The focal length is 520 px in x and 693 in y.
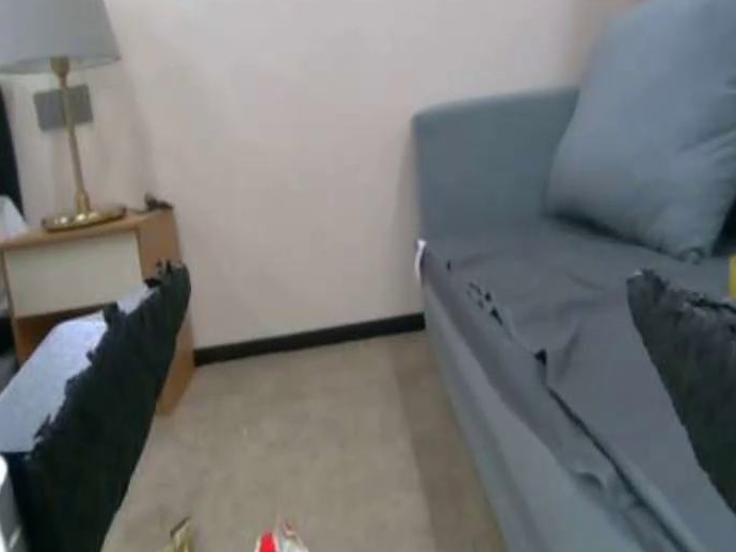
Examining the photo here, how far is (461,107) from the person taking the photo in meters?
1.639

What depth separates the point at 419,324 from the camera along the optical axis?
6.166ft

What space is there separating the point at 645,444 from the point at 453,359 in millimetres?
611

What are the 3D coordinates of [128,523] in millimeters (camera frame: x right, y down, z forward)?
(-516, 401, 1099)

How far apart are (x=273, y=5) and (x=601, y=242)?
1.147 m

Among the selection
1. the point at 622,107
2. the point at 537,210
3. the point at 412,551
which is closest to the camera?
the point at 412,551

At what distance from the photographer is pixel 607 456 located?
1.636ft

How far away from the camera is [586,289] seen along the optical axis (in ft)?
2.980

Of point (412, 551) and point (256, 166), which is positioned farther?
point (256, 166)

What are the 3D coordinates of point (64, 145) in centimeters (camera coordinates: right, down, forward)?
(-101.9, -32.9, 172.2)

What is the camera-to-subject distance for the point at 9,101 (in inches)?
66.53

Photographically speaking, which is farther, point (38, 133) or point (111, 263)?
point (38, 133)

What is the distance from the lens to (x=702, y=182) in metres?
0.997

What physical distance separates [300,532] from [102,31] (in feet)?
3.912

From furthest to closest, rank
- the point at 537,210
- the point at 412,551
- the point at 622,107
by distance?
the point at 537,210, the point at 622,107, the point at 412,551

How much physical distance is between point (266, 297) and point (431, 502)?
0.972 metres

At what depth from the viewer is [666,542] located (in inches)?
15.72

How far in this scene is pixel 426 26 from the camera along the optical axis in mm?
1718

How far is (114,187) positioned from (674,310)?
1.911 metres

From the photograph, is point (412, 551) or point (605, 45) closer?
point (412, 551)

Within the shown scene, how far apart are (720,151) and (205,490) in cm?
119.3

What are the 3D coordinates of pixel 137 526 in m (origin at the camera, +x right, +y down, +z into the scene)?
(-0.492, 0.402, 1.088)

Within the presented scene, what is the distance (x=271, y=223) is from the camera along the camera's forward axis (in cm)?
179.8
